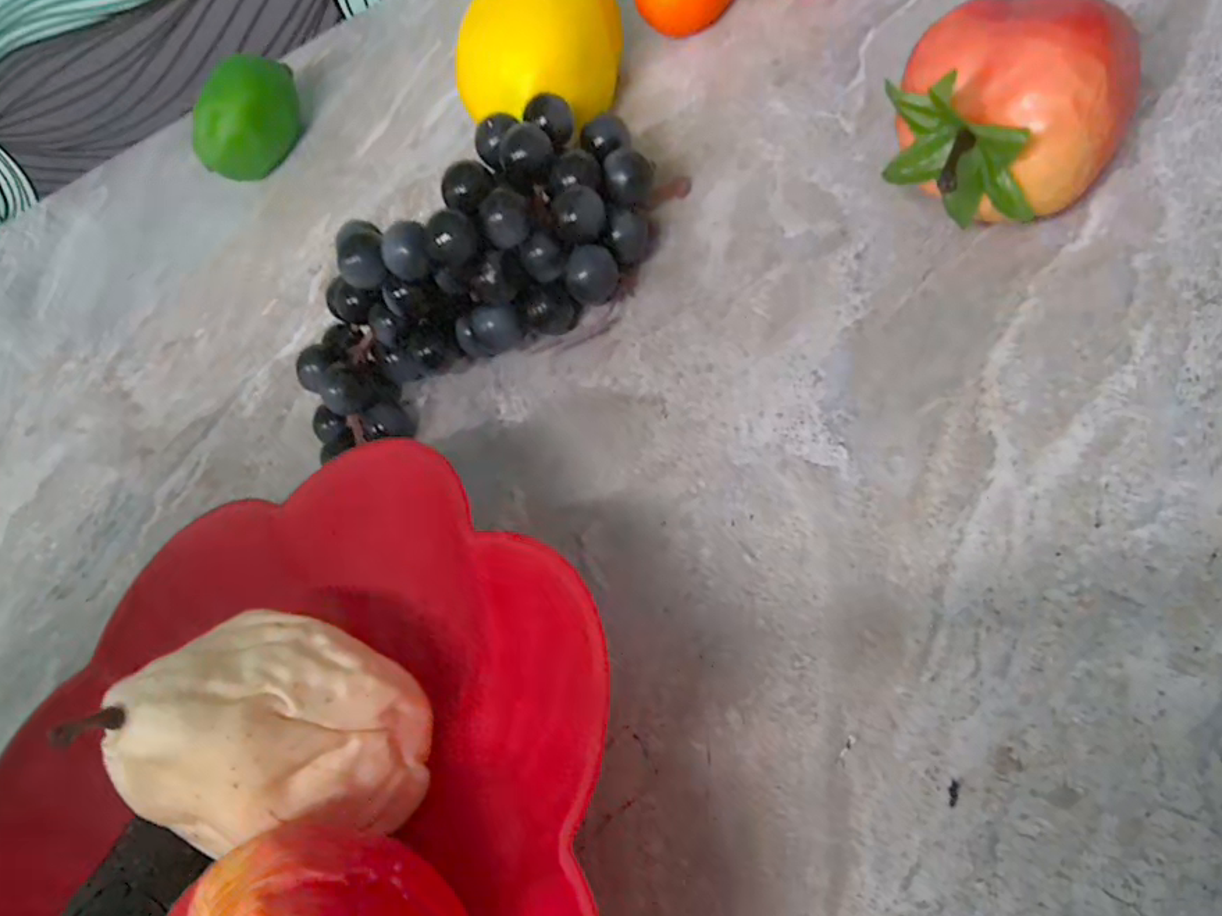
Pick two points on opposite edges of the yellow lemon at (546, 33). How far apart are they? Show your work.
Physical span ≈ 6.5 cm
Edges: (461, 31), (622, 36)
Apparent span = √((622 - 461)² + (36 - 31)²) = 161 px
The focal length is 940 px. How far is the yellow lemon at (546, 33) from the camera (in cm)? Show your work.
Distance = focal length · physical span / apparent span = 940 · 6.5 / 161 = 38.0 cm
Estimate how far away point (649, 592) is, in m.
0.279
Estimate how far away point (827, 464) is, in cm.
26.9
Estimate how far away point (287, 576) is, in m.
0.304
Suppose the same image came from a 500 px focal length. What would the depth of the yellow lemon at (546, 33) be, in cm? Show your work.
Distance = focal length · physical span / apparent span = 500 · 6.5 / 161 = 20.2 cm
